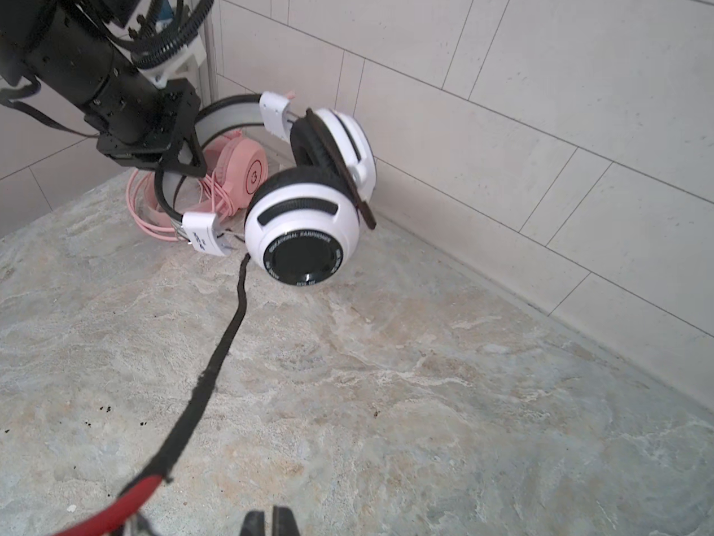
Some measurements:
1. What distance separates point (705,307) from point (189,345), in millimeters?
613
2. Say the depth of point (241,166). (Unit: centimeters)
57.2
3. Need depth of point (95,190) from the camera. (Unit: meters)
0.600
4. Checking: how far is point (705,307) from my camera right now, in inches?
21.3
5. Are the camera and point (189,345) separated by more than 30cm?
Yes.
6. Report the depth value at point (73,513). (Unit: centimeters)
31.0
